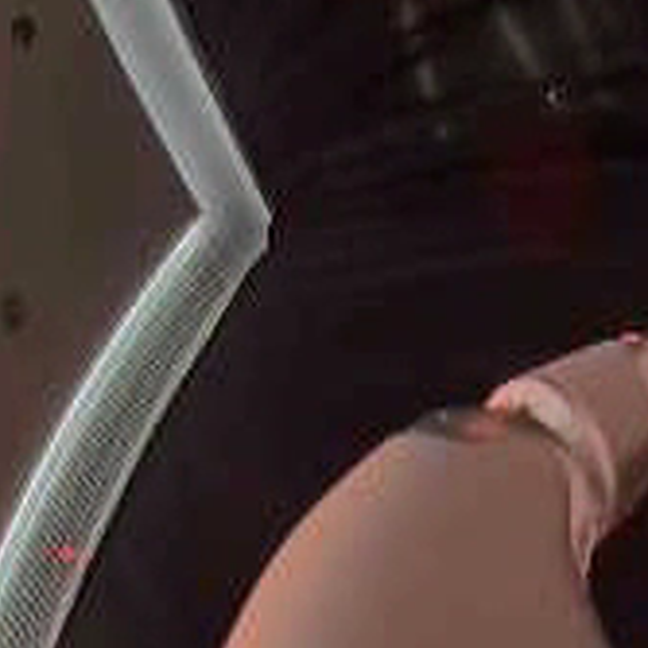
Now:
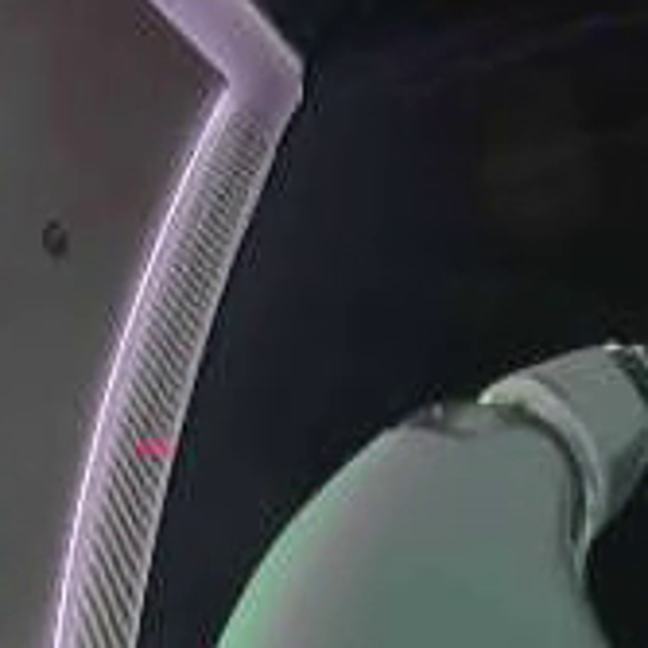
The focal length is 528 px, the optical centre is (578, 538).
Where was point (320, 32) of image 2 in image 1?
[292, 196]
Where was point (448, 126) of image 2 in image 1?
[399, 322]
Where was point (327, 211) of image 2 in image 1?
[275, 373]
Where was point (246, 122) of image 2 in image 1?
[209, 260]
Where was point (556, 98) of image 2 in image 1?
[502, 321]
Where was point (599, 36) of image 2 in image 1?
[546, 270]
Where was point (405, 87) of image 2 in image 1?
[364, 273]
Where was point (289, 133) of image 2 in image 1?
[247, 283]
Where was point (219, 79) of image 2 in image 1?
[193, 209]
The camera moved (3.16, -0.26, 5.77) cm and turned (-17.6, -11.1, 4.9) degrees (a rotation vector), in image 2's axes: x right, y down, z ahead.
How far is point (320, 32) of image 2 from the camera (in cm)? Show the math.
Match in image 1: (292, 196)
Lens distortion: too large to triangulate
Depth by eye ≈ 138.7 cm
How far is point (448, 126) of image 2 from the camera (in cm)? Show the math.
Match in image 1: (399, 322)
Lens distortion: too large to triangulate
Depth by eye ≈ 101.8 cm
